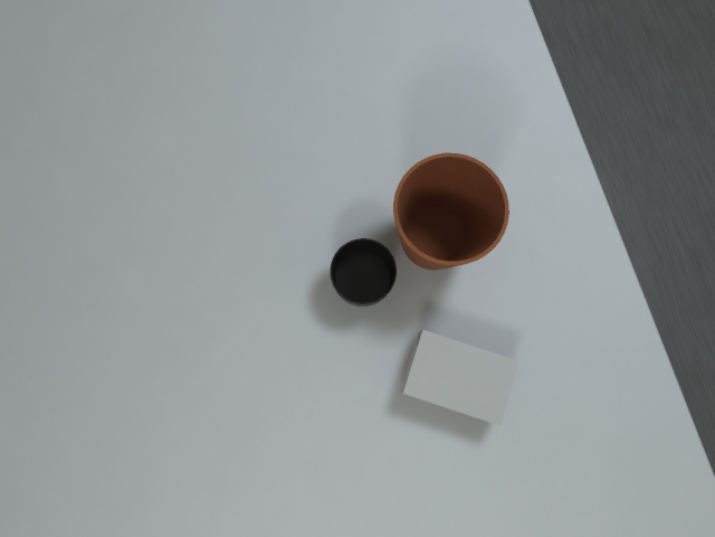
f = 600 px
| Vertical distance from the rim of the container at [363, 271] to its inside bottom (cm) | 3.5 centimetres |
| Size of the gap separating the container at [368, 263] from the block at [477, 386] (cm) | 4.0 centimetres |
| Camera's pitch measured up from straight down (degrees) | 10° |
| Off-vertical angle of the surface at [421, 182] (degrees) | 8° |
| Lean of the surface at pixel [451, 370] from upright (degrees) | 90° |
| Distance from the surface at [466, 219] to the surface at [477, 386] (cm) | 13.9 centimetres |
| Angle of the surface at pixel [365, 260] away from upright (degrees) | 90° |
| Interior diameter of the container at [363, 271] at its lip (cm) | 5.0 centimetres |
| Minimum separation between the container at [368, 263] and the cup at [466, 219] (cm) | 1.1 centimetres |
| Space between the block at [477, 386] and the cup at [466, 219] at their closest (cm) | 5.0 centimetres |
